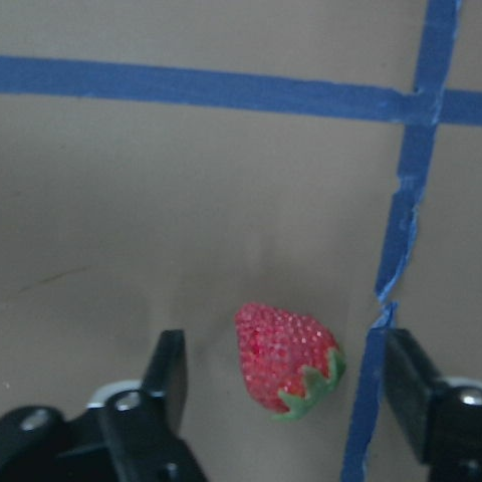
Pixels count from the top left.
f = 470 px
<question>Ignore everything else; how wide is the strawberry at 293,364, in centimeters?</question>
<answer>3.7</answer>
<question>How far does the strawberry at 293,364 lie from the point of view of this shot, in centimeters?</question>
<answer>13.3</answer>
